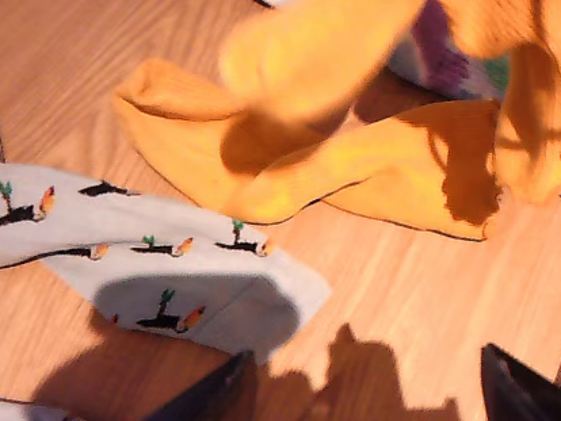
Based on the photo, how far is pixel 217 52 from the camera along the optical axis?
15.01 inches

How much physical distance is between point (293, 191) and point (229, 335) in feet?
0.258

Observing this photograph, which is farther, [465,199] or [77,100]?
[77,100]

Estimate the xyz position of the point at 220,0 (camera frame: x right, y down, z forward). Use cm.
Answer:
(-3.7, -13.2, 39.8)

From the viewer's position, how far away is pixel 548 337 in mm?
300

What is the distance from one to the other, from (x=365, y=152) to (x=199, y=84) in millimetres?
101

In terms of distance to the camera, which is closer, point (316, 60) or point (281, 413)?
point (316, 60)

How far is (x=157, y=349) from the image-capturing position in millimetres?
305

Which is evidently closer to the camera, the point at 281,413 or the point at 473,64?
the point at 281,413

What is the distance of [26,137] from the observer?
35.9 centimetres

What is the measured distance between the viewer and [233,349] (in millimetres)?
294

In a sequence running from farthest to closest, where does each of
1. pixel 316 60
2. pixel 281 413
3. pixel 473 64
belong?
1. pixel 473 64
2. pixel 281 413
3. pixel 316 60

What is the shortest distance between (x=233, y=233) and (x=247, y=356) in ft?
0.563

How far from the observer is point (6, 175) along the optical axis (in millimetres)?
289

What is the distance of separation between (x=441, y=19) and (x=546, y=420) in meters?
0.307

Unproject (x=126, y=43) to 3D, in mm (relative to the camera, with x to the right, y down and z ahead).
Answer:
(-91, -99, 385)

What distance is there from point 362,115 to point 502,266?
11.8 centimetres

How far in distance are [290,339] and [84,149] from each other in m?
0.157

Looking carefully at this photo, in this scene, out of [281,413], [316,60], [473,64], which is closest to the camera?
[316,60]

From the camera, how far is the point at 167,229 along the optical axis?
301 mm

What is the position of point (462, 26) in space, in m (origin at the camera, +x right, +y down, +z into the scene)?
(0.065, -0.066, 0.215)

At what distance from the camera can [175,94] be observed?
336 millimetres

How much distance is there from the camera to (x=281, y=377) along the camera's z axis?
0.974 feet
